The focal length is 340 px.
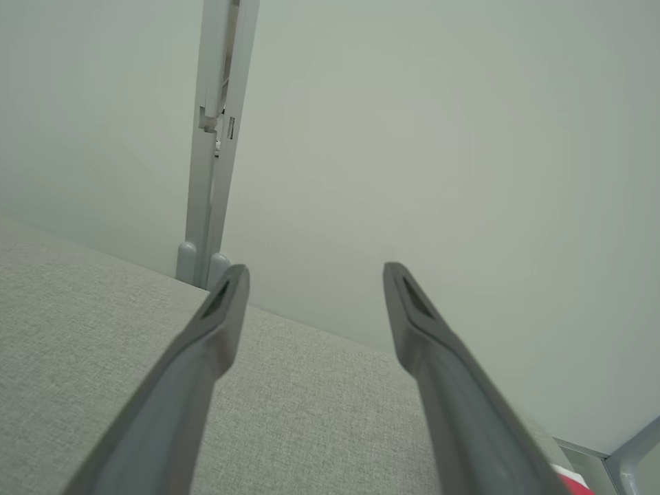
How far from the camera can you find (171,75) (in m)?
0.52

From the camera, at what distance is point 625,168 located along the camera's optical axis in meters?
0.49

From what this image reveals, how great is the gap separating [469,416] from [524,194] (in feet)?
1.78

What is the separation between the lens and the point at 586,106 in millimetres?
464

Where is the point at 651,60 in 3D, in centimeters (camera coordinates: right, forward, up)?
(40.1, 43.1, 23.3)

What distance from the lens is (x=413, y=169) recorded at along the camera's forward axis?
1.742 ft

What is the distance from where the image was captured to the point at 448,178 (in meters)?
0.53

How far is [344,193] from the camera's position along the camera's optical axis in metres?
0.56

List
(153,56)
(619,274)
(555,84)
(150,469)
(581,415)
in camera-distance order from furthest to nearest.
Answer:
1. (581,415)
2. (619,274)
3. (153,56)
4. (555,84)
5. (150,469)

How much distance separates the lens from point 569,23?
426mm

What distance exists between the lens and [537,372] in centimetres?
66.9

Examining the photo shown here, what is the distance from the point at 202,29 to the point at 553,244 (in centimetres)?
63.0

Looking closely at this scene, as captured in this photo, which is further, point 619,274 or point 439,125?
point 619,274

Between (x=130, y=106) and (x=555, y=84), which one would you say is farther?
(x=130, y=106)

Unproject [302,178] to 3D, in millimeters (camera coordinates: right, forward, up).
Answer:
(-46, 562, 115)

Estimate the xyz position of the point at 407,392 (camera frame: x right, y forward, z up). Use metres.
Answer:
(0.076, 0.341, -0.143)

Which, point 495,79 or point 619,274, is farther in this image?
point 619,274

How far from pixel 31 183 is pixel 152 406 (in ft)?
2.79

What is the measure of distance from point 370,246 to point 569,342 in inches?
15.61

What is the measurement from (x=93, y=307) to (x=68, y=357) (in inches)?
2.42

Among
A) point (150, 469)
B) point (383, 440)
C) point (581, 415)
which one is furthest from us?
point (581, 415)

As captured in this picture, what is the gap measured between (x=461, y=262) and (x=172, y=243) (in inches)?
21.42

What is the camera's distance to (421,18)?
44.4 cm
